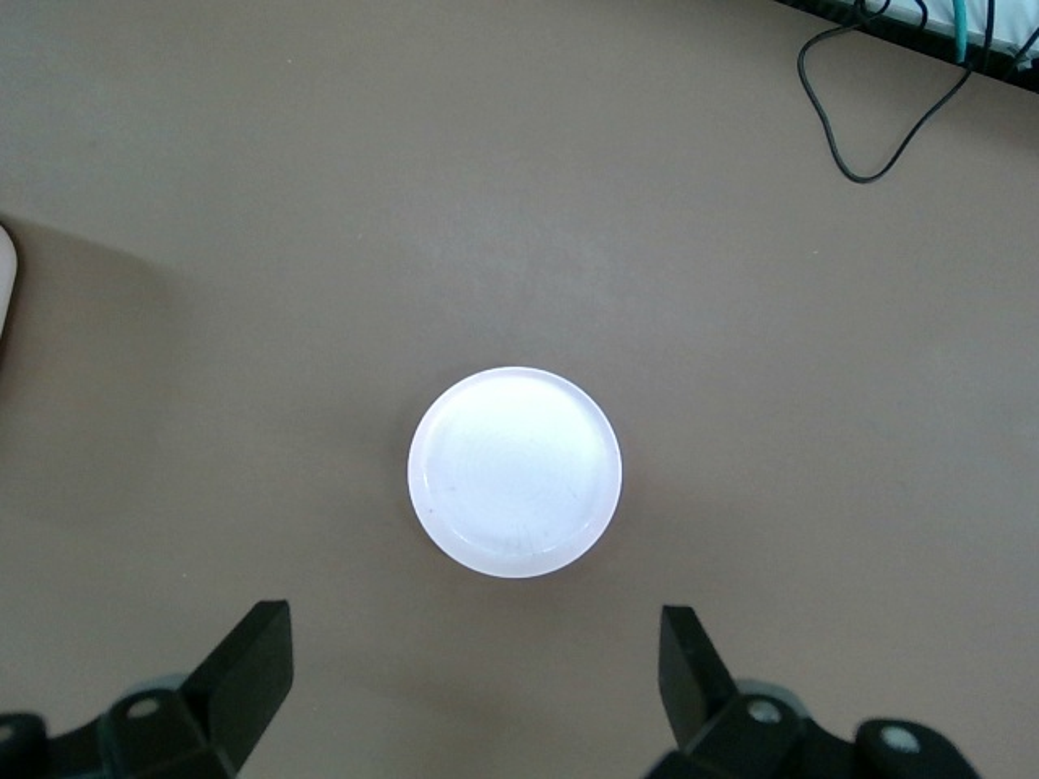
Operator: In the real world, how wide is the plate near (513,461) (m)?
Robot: 0.186
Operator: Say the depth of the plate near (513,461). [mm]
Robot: 558
